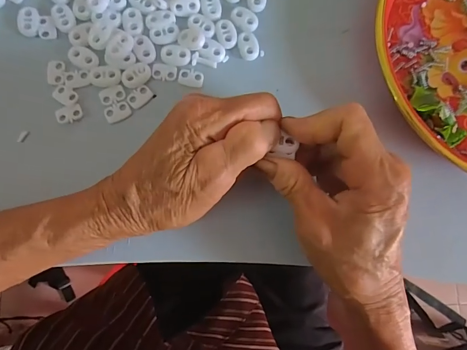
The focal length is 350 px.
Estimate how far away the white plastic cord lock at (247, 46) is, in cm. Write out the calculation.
Edge pixels: (249, 32), (249, 60)
True size ≈ 2.2 cm
Size in pixels = 60 − 32 = 28 px
Distance from the camera = focal length × true size / size in pixels = 350 × 2.2 / 28 = 27.5 cm
